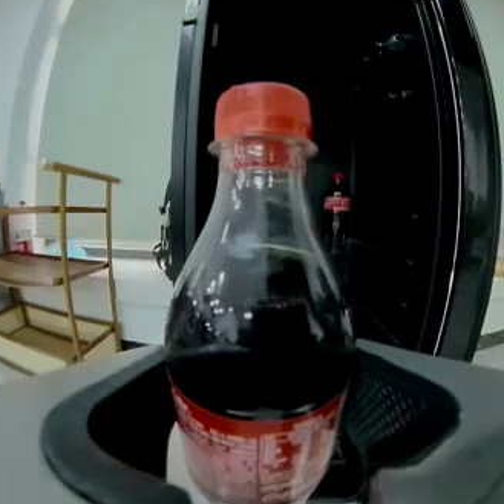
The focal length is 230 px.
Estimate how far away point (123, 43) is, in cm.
89.9
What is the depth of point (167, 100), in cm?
94.7
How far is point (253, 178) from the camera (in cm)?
9.7
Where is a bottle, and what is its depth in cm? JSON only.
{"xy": [339, 201], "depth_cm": 51.3}
